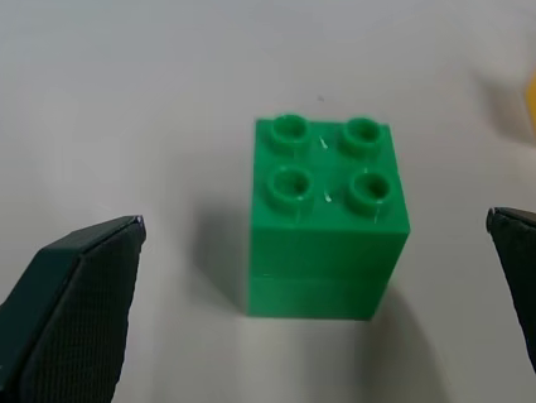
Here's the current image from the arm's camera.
Width-wise, the green cube comes in at 32 mm.
The longest side of the green cube is approximately 48 mm.
The image puts the green cube at a depth of 102 mm.
